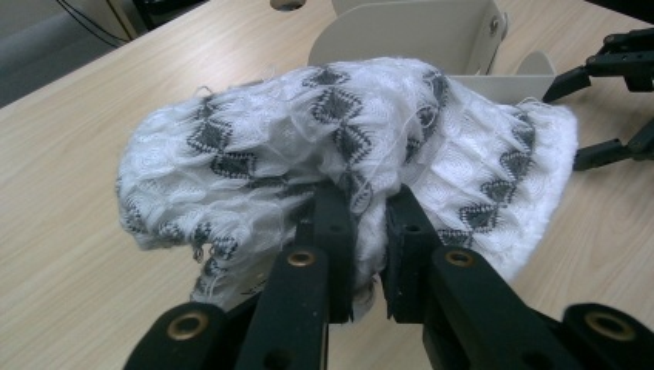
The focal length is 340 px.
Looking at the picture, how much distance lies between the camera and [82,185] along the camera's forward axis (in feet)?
1.014

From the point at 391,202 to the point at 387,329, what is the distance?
179 mm

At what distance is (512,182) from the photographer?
10.1cm

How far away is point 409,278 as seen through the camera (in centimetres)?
7.5

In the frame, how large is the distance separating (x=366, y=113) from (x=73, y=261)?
297mm

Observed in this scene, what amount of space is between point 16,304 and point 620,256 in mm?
463

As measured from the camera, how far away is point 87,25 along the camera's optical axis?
1.265 meters

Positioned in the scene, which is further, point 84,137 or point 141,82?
point 141,82

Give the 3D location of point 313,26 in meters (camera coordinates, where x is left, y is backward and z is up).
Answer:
(0.017, -0.420, 0.200)

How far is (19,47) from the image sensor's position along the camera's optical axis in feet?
4.431

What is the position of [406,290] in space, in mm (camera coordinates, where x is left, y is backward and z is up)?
(-18, -76, -24)

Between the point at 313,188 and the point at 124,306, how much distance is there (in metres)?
0.233

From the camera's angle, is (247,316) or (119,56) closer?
(247,316)

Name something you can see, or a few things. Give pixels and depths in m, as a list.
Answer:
- white knitted cloth [347, 147]: 0.085 m

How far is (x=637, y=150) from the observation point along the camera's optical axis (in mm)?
252

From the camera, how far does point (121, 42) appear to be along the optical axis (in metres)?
1.337

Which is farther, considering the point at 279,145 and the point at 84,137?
the point at 84,137

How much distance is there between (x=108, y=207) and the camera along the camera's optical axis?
0.972 feet
